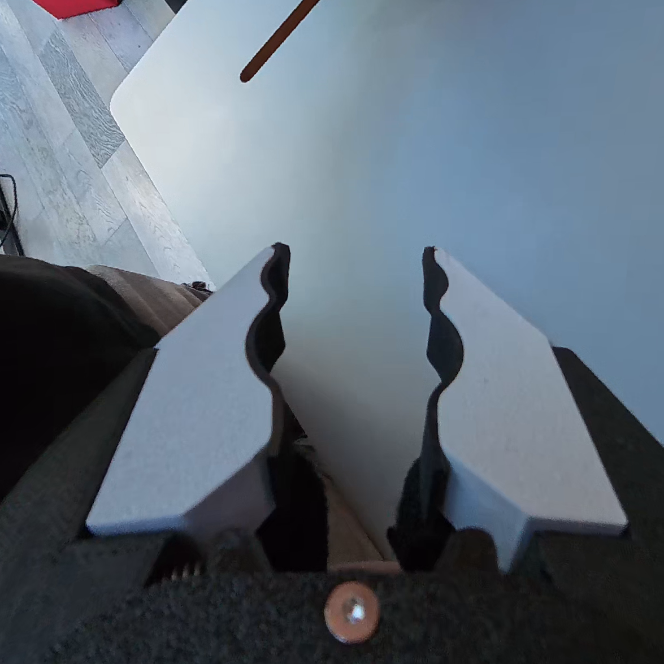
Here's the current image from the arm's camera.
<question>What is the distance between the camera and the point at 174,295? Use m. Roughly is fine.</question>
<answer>Close to 0.45 metres.</answer>
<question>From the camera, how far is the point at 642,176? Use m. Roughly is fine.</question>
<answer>0.29 metres or so.</answer>
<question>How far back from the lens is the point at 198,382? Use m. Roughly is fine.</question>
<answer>The depth is 0.09 metres.</answer>
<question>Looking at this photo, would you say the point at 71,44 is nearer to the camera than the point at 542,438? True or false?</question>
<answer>false</answer>
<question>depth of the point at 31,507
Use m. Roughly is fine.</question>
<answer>Somewhere near 0.07 metres.</answer>
